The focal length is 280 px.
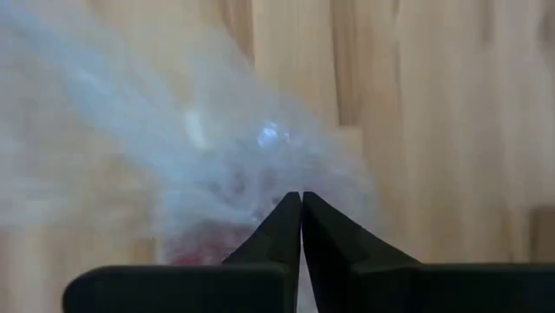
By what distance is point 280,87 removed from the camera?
0.239 m

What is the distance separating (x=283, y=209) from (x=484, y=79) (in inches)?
10.37

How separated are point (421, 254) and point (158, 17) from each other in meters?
0.299

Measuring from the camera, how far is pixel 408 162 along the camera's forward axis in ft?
0.801

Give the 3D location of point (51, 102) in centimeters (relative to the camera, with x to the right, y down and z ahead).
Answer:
(-18.2, -4.3, 22.5)

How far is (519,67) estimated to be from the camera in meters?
0.255

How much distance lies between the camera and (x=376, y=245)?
65 millimetres

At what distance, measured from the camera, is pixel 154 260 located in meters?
0.225

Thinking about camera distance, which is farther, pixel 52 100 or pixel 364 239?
pixel 52 100

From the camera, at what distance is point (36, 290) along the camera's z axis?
0.713 feet

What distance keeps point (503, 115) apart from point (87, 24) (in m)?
0.366

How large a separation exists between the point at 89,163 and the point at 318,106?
0.192 metres

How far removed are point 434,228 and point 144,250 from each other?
243 mm

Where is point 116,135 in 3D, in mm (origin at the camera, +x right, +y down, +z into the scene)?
(-130, -17, 227)

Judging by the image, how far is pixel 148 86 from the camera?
231 millimetres

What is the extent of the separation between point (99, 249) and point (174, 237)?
5.9 cm

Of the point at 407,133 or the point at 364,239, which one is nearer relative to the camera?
the point at 364,239

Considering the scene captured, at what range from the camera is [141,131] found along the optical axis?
229mm

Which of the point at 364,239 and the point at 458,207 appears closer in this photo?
the point at 364,239

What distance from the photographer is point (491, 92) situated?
252 millimetres

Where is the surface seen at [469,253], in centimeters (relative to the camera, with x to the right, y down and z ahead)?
(16.7, 8.4, 24.4)
